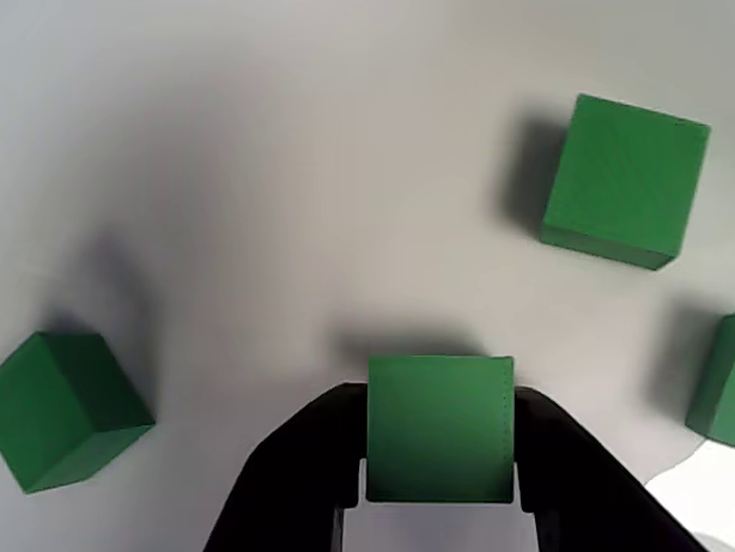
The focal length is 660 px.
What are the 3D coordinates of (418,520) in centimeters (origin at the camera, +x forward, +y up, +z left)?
(11.1, -4.4, -0.9)

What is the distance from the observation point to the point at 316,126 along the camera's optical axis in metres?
0.118

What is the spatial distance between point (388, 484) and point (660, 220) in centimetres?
5.6

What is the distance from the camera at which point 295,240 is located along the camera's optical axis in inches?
4.68

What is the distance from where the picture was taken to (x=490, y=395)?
0.092 meters

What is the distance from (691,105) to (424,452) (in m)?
0.078

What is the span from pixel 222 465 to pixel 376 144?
6.7 cm

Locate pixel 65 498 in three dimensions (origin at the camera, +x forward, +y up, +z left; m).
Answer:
(0.123, -0.050, 0.069)

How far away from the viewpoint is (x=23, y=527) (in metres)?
0.123

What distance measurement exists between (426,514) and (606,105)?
0.249ft

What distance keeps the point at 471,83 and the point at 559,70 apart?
1.7 centimetres

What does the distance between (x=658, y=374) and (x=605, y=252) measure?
0.083 ft

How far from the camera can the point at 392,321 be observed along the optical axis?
11.5 cm

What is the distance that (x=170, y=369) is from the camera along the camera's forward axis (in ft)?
0.398

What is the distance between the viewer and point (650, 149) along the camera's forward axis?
0.296 ft

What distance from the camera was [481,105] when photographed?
114 millimetres

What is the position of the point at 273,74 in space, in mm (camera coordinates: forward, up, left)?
(120, 38, 18)

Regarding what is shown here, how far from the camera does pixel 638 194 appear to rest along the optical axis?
0.091 meters
